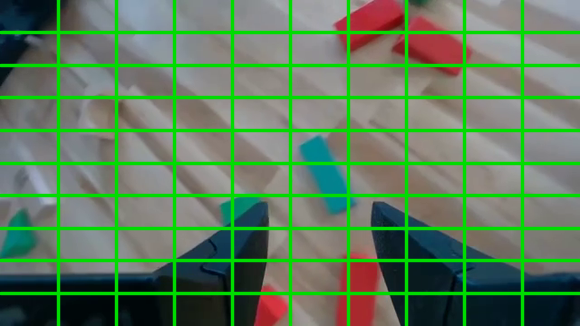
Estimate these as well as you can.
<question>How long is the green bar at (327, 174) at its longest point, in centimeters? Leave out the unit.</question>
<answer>7.4</answer>
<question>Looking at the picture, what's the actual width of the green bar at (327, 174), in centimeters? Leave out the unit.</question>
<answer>2.5</answer>
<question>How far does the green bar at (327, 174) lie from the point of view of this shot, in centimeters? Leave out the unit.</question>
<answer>27.5</answer>
